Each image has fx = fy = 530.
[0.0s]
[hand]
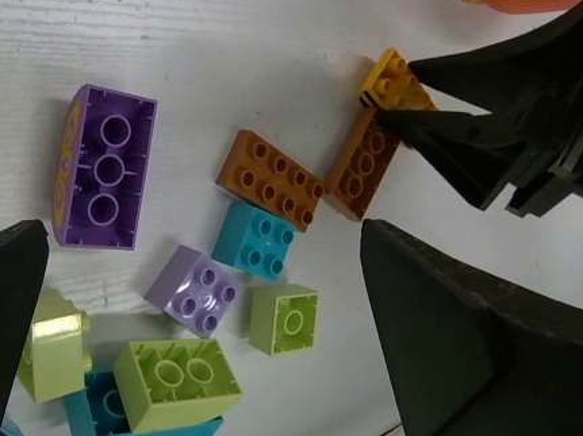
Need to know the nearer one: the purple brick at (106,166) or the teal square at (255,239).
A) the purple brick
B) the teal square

A

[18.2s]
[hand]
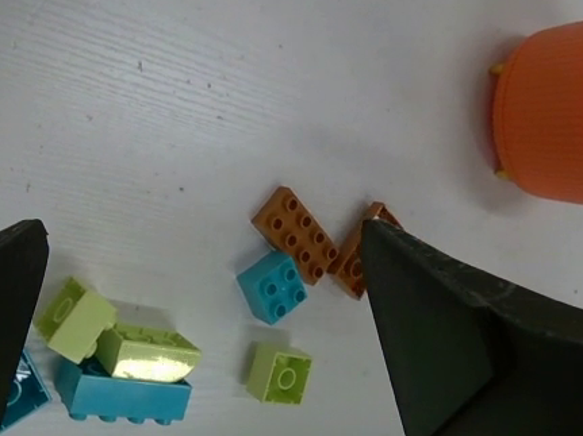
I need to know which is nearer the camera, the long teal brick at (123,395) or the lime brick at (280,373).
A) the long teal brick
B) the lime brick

A

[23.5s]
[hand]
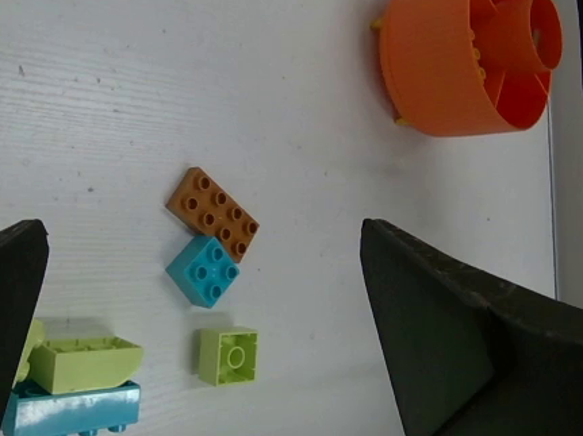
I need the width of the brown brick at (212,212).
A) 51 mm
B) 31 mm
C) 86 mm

B

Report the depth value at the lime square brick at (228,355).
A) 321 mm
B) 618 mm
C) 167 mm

A

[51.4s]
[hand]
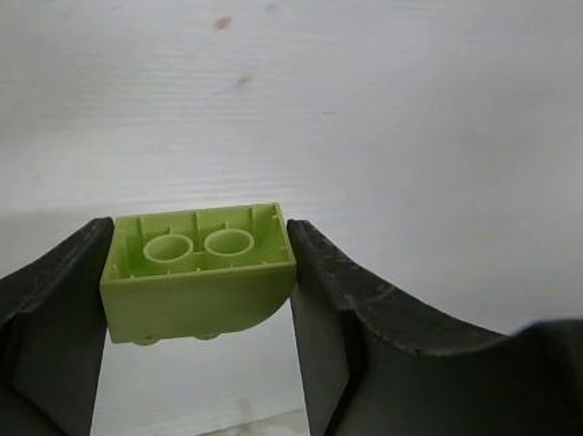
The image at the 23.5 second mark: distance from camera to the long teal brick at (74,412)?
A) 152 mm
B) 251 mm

B

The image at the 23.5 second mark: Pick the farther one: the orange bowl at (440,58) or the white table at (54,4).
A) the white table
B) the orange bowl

B

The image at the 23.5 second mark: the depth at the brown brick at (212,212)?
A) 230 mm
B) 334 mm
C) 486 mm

B

